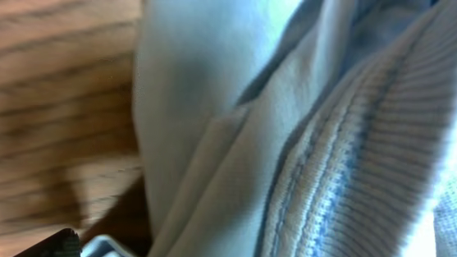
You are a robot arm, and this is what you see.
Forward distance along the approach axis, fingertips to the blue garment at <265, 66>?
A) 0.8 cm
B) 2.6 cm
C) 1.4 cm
B
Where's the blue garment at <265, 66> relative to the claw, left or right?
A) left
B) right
B
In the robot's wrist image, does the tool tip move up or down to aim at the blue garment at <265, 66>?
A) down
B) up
B
